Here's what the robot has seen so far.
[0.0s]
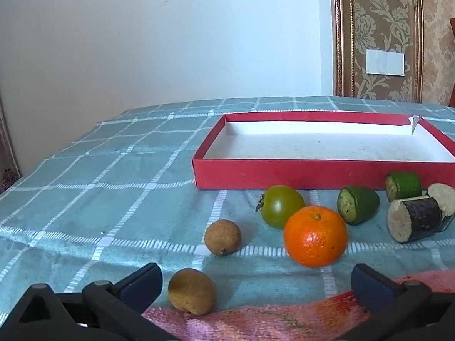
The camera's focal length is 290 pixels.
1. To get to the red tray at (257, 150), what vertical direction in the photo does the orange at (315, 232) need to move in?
Up.
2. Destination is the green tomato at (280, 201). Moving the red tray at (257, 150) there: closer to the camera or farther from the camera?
Closer.
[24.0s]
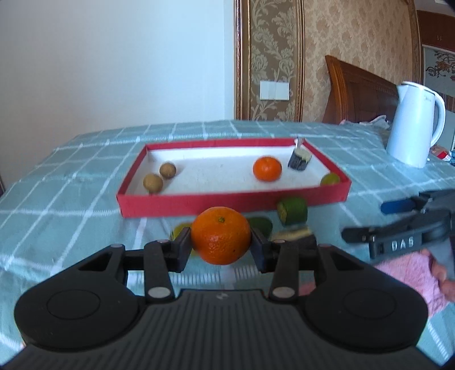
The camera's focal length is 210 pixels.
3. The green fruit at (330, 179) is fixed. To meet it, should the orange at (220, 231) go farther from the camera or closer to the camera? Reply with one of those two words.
Farther.
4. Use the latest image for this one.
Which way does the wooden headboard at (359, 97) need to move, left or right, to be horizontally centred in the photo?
Left.
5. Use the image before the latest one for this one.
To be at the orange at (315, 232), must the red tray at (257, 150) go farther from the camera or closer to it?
Closer.
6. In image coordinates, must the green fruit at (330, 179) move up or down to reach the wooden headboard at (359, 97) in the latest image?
Up.
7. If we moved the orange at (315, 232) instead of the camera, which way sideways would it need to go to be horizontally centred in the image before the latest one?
Left.
